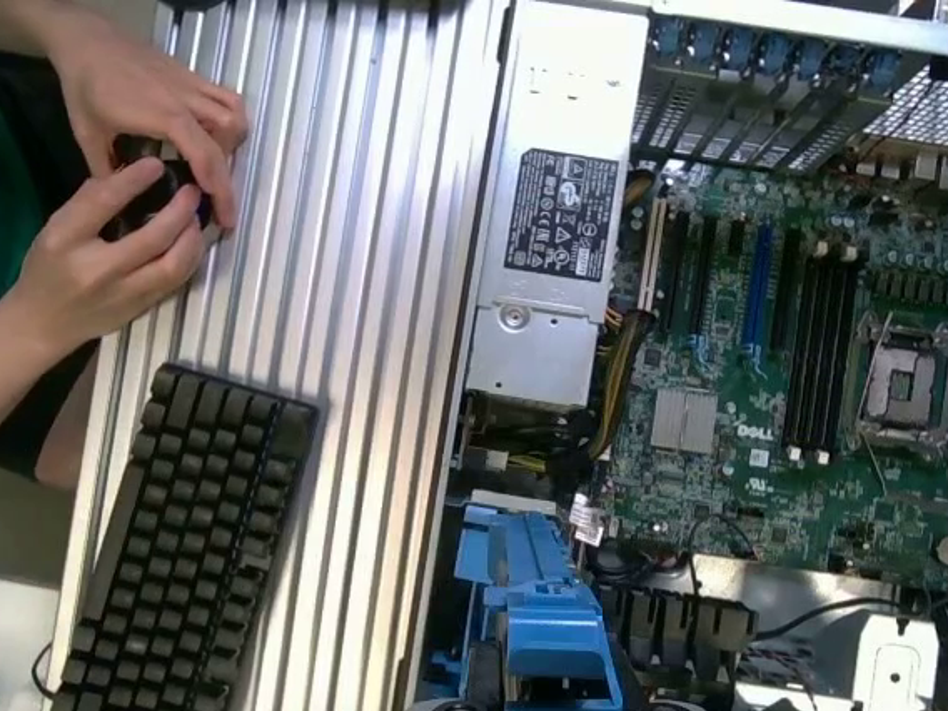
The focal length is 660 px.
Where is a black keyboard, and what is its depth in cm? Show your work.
Position in the image: (219, 446)
Endpoints: (91, 578), (249, 627)
Size in pixels = √((249 - 91)² + (627 - 578)²) = 165 px
Real size ≈ 11.8 cm
Distance = focal length · real size / size in pixels = 660 · 11.8 / 165 = 47.2 cm
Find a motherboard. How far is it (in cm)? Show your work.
Position in the image: (823, 401)
Endpoints: (803, 568), (831, 173)
Size in pixels = √((831 - 803)² + (568 - 173)²) = 396 px
Real size ≈ 28.9 cm
Distance = focal length · real size / size in pixels = 660 · 28.9 / 396 = 48.2 cm
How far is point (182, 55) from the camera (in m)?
0.510
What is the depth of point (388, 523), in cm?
50.1
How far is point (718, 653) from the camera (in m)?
0.394
